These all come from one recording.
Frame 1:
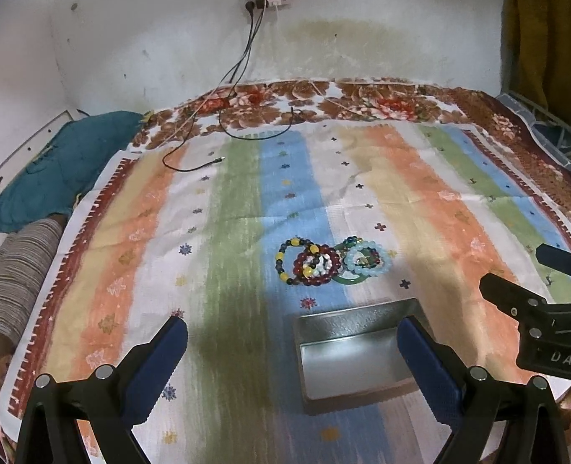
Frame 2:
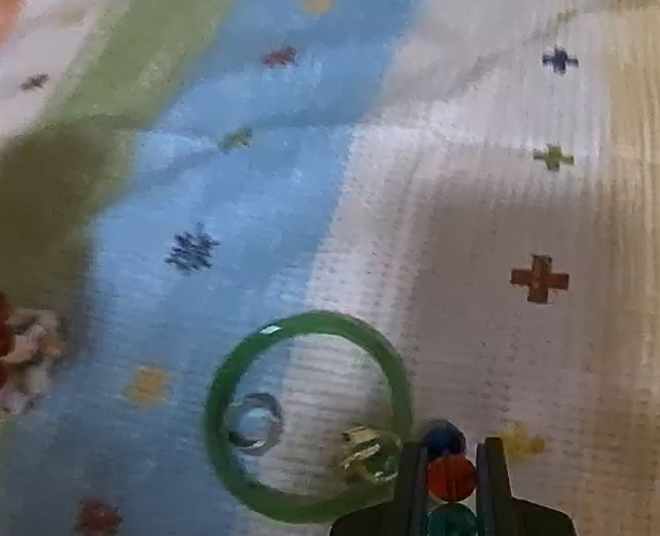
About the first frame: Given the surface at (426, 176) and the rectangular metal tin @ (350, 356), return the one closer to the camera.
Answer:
rectangular metal tin @ (350, 356)
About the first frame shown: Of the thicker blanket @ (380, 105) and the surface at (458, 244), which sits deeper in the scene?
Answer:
thicker blanket @ (380, 105)
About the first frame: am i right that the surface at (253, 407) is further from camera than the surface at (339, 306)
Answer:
No.
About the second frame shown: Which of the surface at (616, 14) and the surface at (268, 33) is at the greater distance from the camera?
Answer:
surface at (268, 33)
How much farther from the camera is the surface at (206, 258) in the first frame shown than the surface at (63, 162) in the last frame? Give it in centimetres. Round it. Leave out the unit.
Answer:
9
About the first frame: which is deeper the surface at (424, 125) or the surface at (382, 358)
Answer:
surface at (424, 125)
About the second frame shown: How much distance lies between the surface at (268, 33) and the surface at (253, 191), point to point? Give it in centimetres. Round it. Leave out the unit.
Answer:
12
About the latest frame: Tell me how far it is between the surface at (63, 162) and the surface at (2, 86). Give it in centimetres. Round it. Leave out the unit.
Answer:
14
